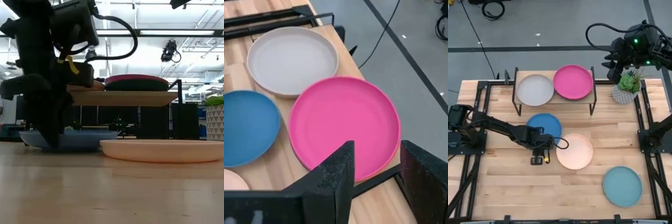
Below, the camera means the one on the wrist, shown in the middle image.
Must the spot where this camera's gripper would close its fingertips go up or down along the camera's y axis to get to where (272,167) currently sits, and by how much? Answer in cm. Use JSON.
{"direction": "down", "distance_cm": 11.7}

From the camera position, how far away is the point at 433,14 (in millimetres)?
2247

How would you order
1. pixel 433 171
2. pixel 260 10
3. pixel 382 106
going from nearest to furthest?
pixel 433 171 → pixel 382 106 → pixel 260 10

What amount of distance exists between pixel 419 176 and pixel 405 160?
1.5 centimetres

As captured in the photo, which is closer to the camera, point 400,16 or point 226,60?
point 226,60

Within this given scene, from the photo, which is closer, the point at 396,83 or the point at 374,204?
the point at 374,204

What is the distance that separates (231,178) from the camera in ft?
1.59

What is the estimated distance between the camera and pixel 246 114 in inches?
21.84

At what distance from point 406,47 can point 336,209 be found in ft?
7.00

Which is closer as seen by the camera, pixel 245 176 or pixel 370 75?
pixel 245 176

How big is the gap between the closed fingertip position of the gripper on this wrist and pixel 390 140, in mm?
271

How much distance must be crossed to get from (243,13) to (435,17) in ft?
7.30

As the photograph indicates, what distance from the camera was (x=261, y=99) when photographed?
1.850ft

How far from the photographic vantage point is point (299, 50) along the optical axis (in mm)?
499

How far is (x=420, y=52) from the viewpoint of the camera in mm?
1931

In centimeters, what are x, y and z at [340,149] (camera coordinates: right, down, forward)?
(0.2, 1.7, 9.2)

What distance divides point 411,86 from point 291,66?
1.47 metres

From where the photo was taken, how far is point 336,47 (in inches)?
20.43

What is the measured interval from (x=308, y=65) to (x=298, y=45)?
0.200ft

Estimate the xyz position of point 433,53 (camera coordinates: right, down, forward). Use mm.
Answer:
(992, -592, 1934)

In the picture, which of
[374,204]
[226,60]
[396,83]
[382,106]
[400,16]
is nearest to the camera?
[382,106]

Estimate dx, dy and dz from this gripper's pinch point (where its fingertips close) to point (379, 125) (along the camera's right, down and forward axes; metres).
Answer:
(0.062, 0.009, 0.280)

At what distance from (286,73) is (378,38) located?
5.727 ft

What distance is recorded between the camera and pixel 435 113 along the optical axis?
1603 millimetres

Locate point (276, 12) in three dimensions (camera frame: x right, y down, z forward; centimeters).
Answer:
(-20.7, -35.3, 74.2)

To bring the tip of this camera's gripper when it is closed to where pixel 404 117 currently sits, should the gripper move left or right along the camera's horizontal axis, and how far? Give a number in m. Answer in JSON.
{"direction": "right", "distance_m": 0.528}

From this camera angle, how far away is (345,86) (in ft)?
1.33
